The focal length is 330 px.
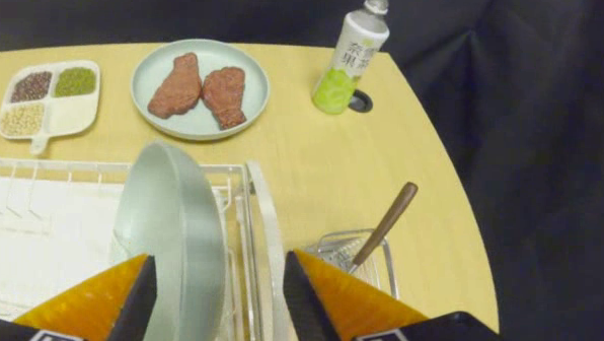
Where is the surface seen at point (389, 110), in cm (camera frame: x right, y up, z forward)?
(16.5, 12.0, 57.8)

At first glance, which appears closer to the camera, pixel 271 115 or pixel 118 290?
pixel 118 290

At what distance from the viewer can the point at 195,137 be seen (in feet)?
1.316

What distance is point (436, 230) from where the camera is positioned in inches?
18.31

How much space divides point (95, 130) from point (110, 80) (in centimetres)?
12.3

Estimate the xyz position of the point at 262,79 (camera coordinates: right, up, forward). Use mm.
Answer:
(-57, 161, 487)

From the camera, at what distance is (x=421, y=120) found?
58.2 centimetres

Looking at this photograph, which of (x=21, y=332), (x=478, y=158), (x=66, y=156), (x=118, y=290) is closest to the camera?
(x=21, y=332)

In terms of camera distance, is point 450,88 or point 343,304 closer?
point 343,304

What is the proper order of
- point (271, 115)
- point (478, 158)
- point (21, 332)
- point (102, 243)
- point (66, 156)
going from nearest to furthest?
point (21, 332)
point (102, 243)
point (66, 156)
point (271, 115)
point (478, 158)

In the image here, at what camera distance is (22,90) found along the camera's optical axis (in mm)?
357

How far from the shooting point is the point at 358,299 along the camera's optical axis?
114 millimetres

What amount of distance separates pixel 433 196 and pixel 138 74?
0.510 m

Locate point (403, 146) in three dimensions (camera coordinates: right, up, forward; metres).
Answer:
(0.176, 0.041, 0.538)

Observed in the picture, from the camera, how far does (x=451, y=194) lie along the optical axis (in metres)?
0.508

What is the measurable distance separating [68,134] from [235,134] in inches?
9.28

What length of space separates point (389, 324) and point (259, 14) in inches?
26.16

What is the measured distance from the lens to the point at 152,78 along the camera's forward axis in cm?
44.4

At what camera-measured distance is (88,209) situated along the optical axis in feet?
1.019

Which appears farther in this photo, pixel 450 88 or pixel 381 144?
pixel 450 88

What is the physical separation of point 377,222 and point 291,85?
0.958ft

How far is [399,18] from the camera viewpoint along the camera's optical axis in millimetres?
698

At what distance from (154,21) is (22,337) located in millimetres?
659
